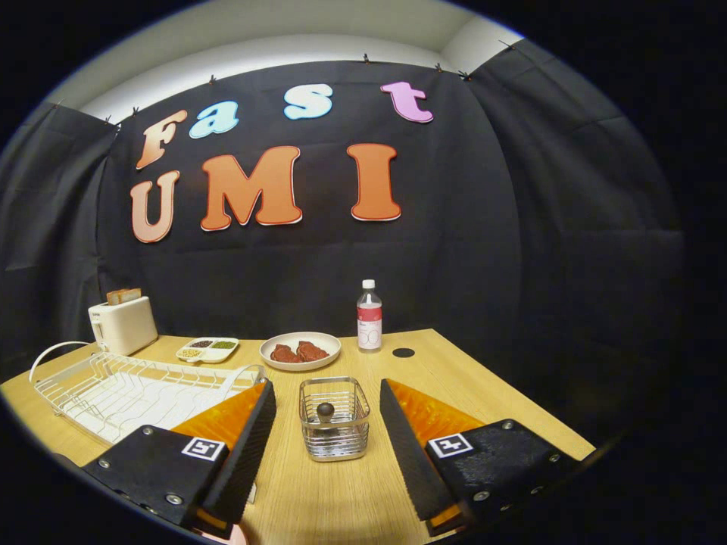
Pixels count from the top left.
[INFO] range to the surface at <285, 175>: 26.8 inches.
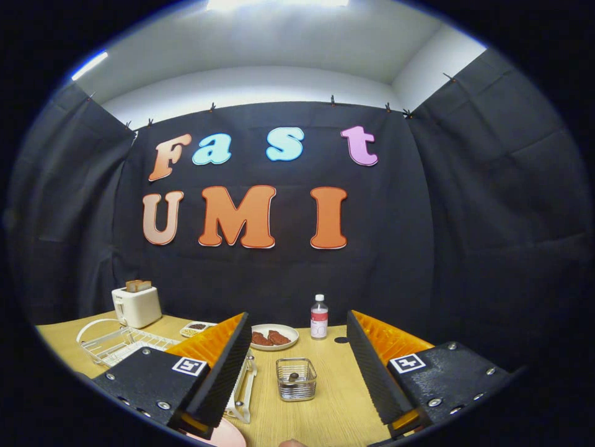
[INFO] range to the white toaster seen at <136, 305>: 18.7 inches.
